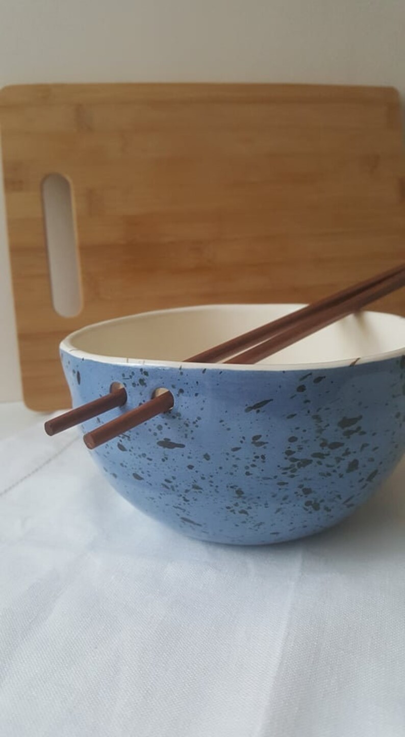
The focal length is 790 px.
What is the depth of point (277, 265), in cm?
59.7
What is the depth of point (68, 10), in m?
0.576
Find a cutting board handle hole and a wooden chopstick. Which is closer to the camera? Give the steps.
Cutting board handle hole: at (61, 245), depth: about 60.2 cm
Wooden chopstick: at (86, 411), depth: about 32.9 cm
Comparison: 32.9 < 60.2
Closer to the camera: wooden chopstick
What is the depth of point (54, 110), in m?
0.558
